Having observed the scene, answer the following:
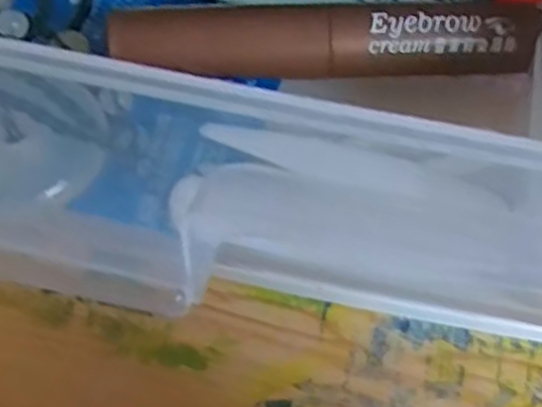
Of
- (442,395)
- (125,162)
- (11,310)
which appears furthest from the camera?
(11,310)

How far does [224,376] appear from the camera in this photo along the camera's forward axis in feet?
0.630

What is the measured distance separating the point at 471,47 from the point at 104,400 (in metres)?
0.124

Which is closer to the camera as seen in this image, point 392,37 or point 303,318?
point 392,37

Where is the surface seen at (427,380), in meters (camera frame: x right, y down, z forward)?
(0.041, 0.046, 0.190)

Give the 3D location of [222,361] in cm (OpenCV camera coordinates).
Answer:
(-1.3, 4.2, 19.5)

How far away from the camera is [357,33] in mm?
139

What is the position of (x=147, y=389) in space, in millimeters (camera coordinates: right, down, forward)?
(-31, 47, 190)

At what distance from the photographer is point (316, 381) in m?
0.191

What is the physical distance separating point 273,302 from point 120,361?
0.044 metres

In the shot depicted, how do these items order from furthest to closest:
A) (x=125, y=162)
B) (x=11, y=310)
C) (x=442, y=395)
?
(x=11, y=310)
(x=442, y=395)
(x=125, y=162)

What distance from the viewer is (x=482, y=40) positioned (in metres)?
0.139

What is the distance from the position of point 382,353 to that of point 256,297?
1.52 inches

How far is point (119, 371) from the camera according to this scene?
0.193 meters

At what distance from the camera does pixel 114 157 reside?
0.131 m

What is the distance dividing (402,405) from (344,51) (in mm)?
95

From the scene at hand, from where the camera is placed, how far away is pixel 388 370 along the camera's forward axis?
0.192m

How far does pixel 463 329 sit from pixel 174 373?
7.8cm

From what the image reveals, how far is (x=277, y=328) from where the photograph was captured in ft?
0.661

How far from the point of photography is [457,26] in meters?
0.139

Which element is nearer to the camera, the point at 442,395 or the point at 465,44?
the point at 465,44

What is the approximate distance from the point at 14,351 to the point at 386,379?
0.099 metres

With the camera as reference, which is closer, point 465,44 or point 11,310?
point 465,44
